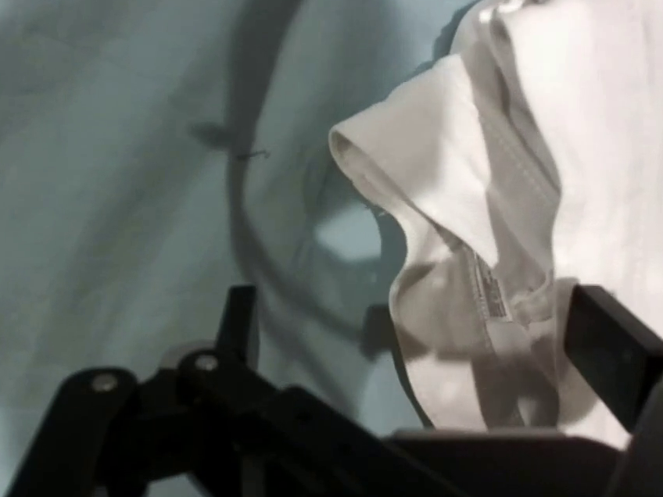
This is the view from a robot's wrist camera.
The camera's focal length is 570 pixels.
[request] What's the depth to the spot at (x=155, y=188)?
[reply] around 228mm
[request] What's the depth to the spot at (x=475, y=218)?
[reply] around 201mm
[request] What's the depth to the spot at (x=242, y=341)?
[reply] around 126mm
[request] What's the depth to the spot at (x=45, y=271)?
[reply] around 231mm
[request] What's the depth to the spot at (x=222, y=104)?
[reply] around 225mm
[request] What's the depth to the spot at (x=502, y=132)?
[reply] around 195mm
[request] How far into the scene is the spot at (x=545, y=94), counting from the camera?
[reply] around 175mm
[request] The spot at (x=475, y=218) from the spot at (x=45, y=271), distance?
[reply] around 171mm
